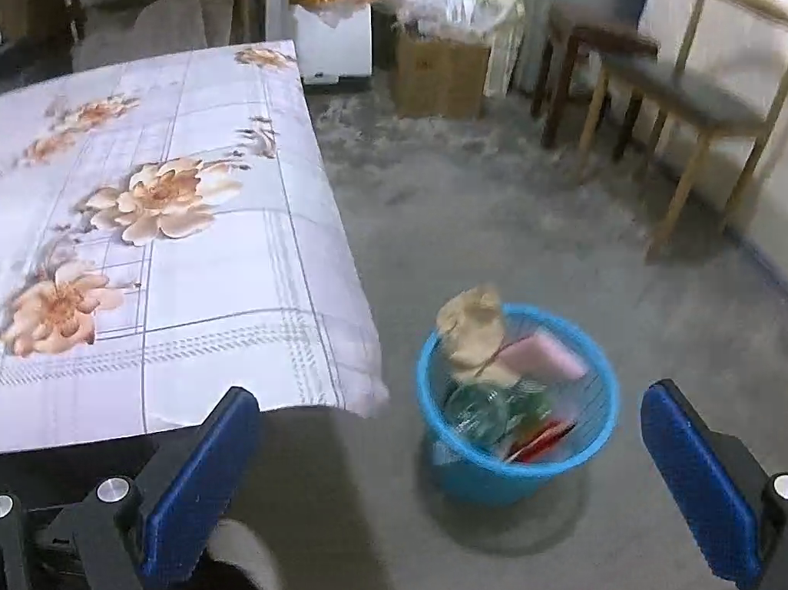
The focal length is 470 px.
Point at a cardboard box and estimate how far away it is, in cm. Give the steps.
Location: (442, 77)
Endpoints: (395, 71), (484, 86)
Span in the image = √((484 − 395)² + (86 − 71)²) = 90 px
True span ≈ 30.1 cm
Distance = focal length × true span ÷ span in the image = 470 × 30.1 ÷ 90 = 157.2 cm
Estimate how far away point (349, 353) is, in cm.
25.2
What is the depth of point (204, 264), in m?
0.258
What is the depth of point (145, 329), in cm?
21.5
